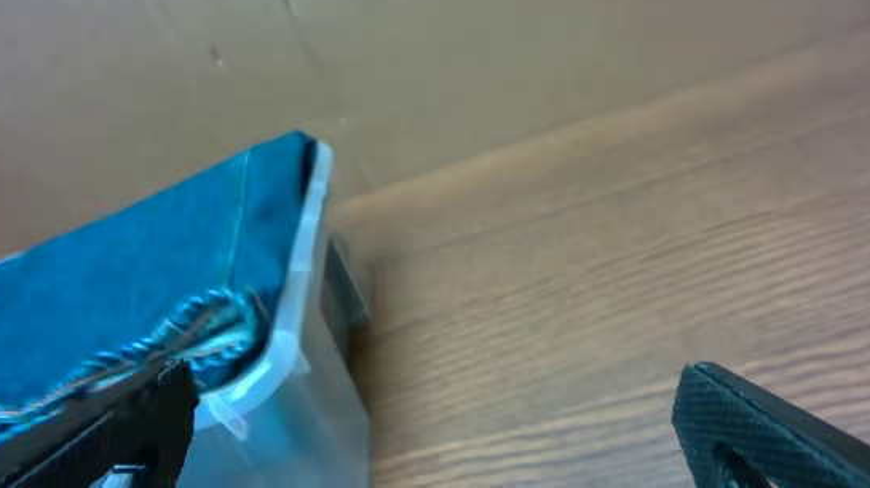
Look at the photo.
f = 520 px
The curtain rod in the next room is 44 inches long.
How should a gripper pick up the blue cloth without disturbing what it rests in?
Pinch a fold and lift straight up

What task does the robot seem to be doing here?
Moving fabric into or out of a bin

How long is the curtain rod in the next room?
The curtain rod is 44 inches long.

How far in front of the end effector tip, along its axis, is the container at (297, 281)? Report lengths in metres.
That'd be 0.163 m.

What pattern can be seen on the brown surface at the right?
It has streaky wood-grain lines running across it.

